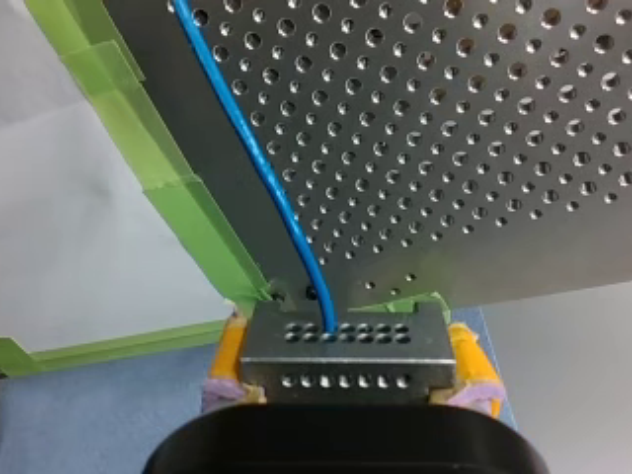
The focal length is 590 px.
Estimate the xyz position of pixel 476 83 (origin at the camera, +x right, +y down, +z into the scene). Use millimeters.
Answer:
(83, -79, 305)

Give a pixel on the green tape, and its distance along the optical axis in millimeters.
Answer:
[164,186], 389 millimeters

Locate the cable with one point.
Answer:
[255, 149]

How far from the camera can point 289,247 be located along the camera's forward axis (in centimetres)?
40.4

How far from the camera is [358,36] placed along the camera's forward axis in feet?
0.98

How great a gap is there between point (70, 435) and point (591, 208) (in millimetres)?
582

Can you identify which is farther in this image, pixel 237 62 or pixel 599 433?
pixel 599 433

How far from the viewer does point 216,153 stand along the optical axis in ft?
1.19

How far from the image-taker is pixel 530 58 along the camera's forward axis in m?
0.29

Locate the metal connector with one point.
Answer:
(344, 346)

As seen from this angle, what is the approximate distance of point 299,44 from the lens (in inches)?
12.13

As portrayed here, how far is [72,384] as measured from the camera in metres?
0.64

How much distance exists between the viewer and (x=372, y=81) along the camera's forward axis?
31.3cm

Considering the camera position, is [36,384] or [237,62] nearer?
[237,62]

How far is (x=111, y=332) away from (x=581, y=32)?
1.395 feet

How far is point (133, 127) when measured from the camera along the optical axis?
36.3 cm

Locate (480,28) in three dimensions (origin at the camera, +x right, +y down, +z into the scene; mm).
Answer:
(79, -99, 285)

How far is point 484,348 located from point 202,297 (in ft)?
0.93

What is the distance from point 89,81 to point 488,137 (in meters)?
0.23

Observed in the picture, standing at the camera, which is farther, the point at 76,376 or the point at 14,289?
the point at 76,376
